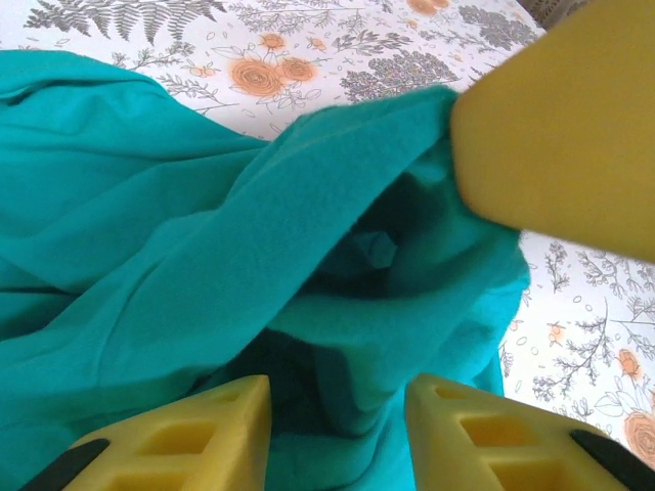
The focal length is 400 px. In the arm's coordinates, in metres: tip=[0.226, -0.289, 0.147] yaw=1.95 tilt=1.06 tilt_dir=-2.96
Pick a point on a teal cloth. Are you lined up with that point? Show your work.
Teal cloth: pixel (107, 174)
Spot straight below the gripper: (338, 391)
Offset right in the image ≈ -0.100 m
Offset up in the image ≈ 0.138 m
Image right, in the arm's axes = (cos(yaw), sin(yaw)) = (cos(1.95), sin(1.95)) = (-0.370, 0.929)
Image up, in the arm's axes = (-sin(yaw), cos(yaw)) = (-0.929, -0.370)
Move = offset right × image right + offset up × image up = -0.100 × (-0.370, 0.929) + 0.138 × (-0.929, -0.370) = (-0.091, -0.144) m
New position = tip + move = (0.226, -0.289) + (-0.091, -0.144) = (0.135, -0.433) m
Length of the move = √((-0.091)² + (-0.144)²) = 0.170 m
Lined up (within 0.02 m)? 0.170 ≥ 0.02, so no
